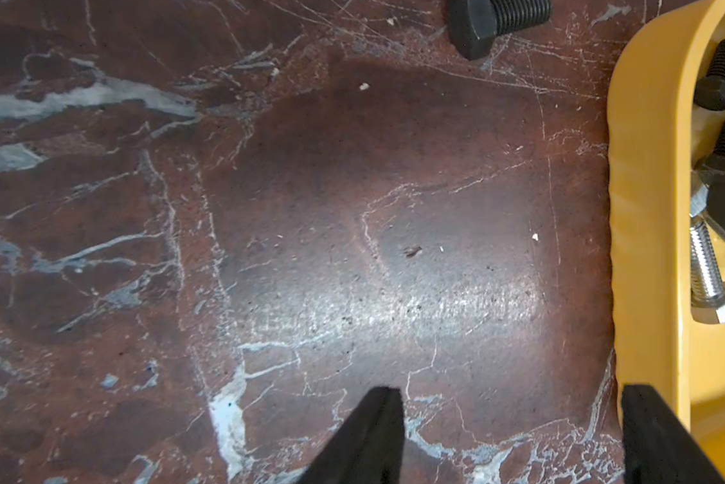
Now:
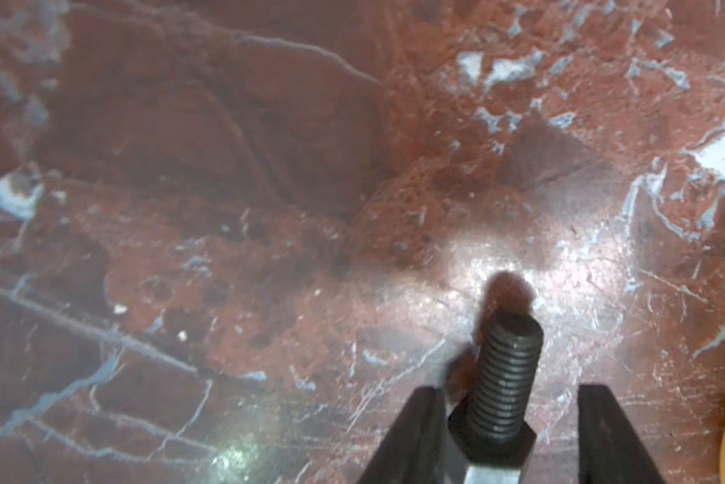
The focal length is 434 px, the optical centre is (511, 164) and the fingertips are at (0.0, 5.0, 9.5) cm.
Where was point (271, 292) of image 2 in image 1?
out of view
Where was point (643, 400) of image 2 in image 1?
[558, 53]
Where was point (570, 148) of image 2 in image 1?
out of view
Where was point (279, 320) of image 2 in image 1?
out of view
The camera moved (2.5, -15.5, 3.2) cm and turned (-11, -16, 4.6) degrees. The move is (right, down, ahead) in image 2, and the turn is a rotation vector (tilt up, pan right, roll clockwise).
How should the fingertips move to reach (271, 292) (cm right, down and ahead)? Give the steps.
Same point in image 1: out of view, so can't triangulate
Depth by eye ≈ 11.2 cm
Right of the camera ≈ -6.2 cm
Down from the camera ≈ 3.1 cm
Offset = (right, down, depth) − fingertips = (-6.2, 3.1, 11.2) − (0.0, 5.0, 9.5) = (-6.2, -1.9, 1.7) cm
Would closing now pinch that exact spot? no
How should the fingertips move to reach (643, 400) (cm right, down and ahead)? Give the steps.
Same point in image 1: (558, 53)
Lens distortion: small
Corrected for the turn = (558, 53) rotated by (11, 16, -4.6) degrees = (683, -64)
Parallax in y = -64 − 400 = -464 px
Pixels from centre = -64 − 164 = -228 px
Depth = (focal length × move down − pixels from centre × move ahead) / parallax = (434 × (-15.5) − (-228) × 3.2) / (-464) = (-6727 − (-729.6)) / (-464) = -5997.4 / (-464) = 12.9 cm
Right of the camera ≈ 4.0 cm
Down from the camera ≈ 6.6 cm
Offset = (right, down, depth) − fingertips = (4.0, 6.6, 12.9) − (0.0, 5.0, 9.5) = (4.0, 1.6, 3.4) cm
Would closing now pinch that exact spot? no
